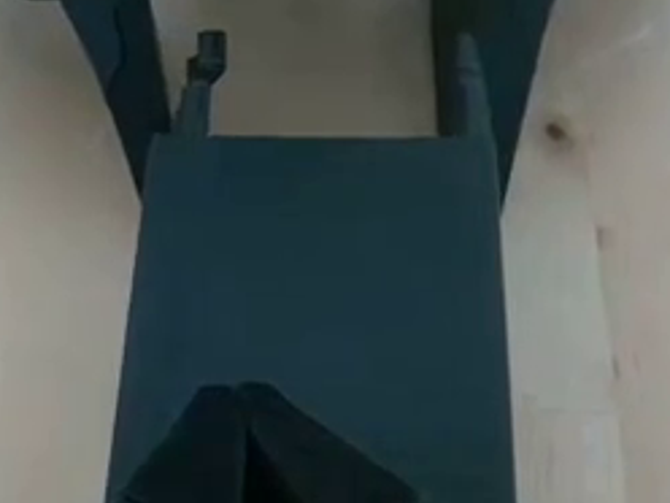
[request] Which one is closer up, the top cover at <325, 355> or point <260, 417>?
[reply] point <260, 417>
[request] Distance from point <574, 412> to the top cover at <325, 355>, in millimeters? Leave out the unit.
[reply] 61
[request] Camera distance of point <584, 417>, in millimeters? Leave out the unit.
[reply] 162
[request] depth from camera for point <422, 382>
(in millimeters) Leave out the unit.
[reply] 119
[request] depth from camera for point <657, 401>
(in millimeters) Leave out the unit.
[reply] 164
